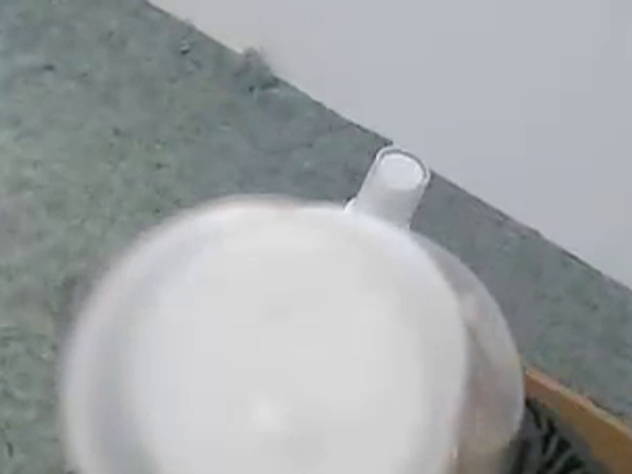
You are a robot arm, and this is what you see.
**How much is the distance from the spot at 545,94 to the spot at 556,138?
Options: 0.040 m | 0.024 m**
0.024 m

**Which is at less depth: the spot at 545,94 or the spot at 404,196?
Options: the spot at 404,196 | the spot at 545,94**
the spot at 404,196

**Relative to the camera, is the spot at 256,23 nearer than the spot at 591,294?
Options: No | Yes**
No

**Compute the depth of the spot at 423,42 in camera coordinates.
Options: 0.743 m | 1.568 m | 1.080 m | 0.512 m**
0.512 m

